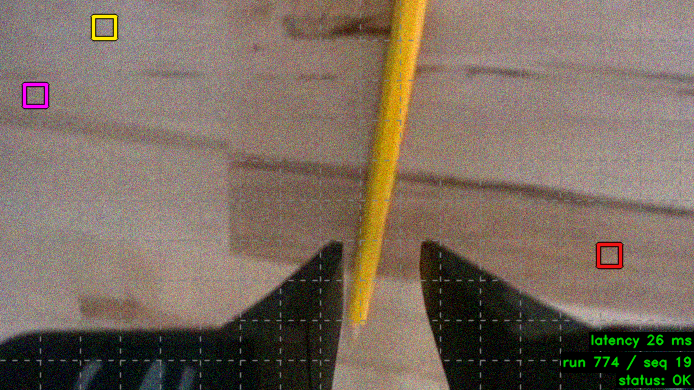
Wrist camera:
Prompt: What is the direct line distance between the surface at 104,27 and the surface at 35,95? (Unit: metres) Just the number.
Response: 0.033

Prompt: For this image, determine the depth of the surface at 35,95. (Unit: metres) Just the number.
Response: 0.105

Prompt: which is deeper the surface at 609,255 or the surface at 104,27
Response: surface at 609,255

